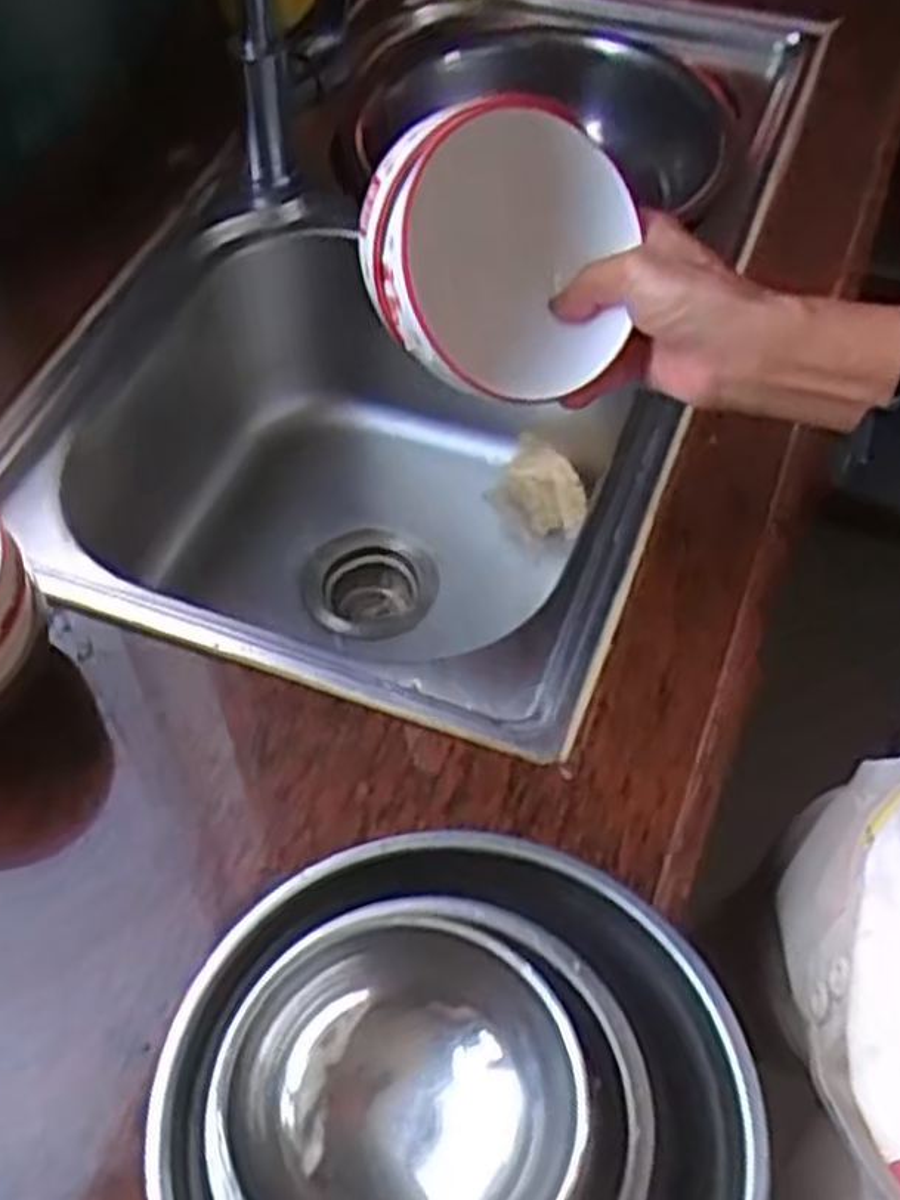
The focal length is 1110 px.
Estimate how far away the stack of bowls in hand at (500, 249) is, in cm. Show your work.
Endpoints: (498, 95), (498, 401)
True size ≈ 14.1 cm
Size in pixels = 401 - 95 = 306 px
Depth = focal length × true size / size in pixels = 1110 × 14.1 / 306 = 51.1 cm
